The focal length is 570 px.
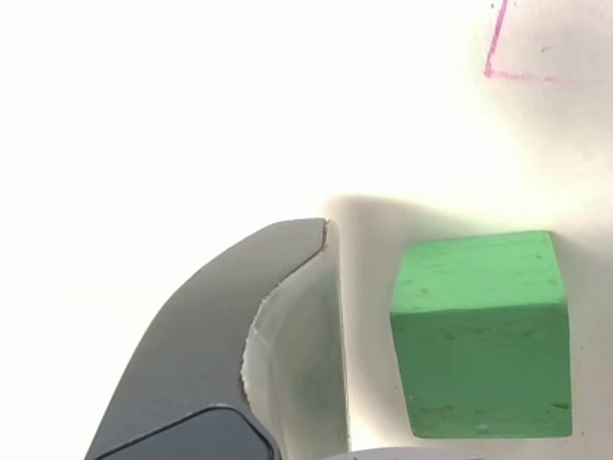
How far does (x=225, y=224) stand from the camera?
18.2 cm

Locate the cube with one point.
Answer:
(482,333)

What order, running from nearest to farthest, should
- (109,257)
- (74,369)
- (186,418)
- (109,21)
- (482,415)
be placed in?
(186,418) → (482,415) → (109,21) → (109,257) → (74,369)

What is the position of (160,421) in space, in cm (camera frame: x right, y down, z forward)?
(-1.9, 2.5, 7.2)

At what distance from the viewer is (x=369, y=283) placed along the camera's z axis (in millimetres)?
177

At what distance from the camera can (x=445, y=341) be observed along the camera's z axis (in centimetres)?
12.7

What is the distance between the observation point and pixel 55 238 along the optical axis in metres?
0.201

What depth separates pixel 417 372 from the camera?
132 mm

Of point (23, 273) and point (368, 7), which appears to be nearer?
point (368, 7)

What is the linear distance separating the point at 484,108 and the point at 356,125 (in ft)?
0.111

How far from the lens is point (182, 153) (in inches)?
6.90

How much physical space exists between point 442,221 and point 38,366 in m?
0.174

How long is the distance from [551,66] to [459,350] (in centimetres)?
7.3

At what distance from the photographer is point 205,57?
0.529ft

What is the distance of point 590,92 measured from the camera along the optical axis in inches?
5.48

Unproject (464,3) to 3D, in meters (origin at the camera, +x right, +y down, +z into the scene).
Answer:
(0.038, -0.054, 0.139)

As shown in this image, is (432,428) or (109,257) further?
(109,257)

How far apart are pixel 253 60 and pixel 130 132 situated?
4.6cm
